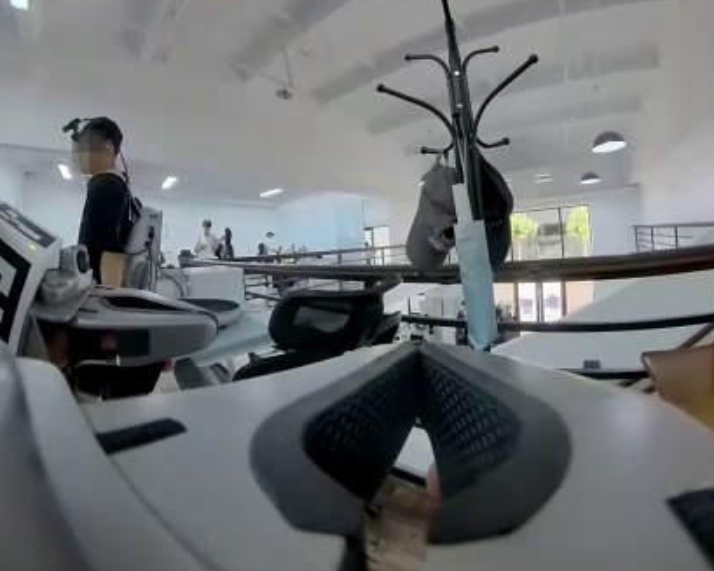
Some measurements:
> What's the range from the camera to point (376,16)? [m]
2.01 m
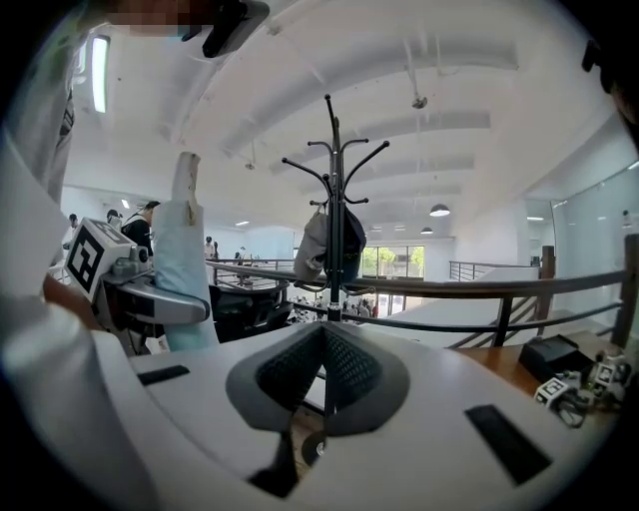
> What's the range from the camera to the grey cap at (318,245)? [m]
0.53 m
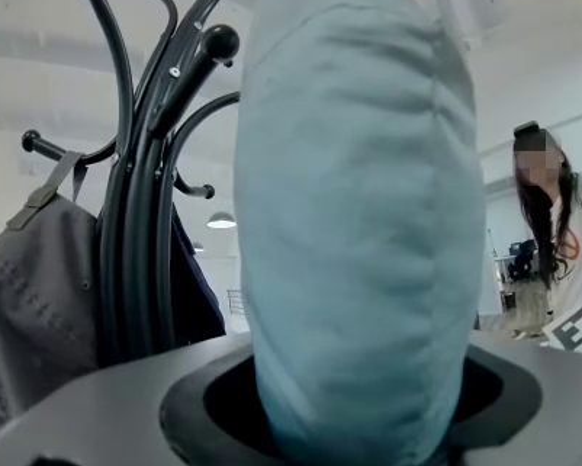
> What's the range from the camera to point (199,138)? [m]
3.54 m
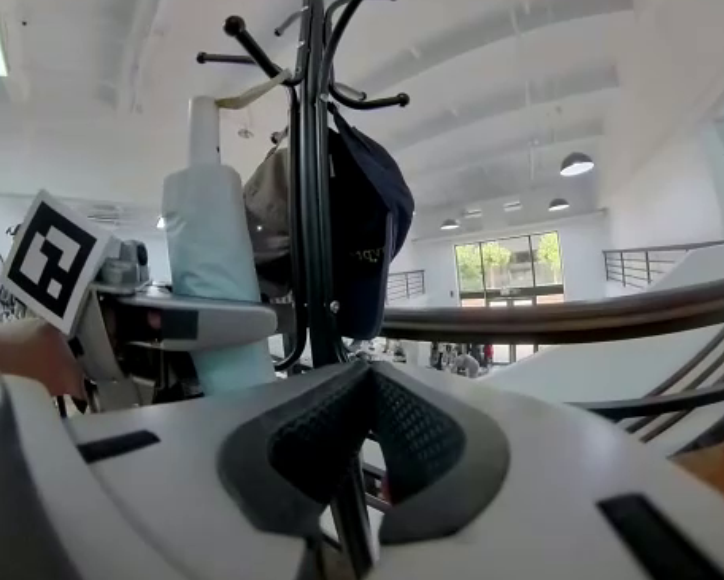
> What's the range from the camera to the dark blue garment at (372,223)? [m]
0.26 m
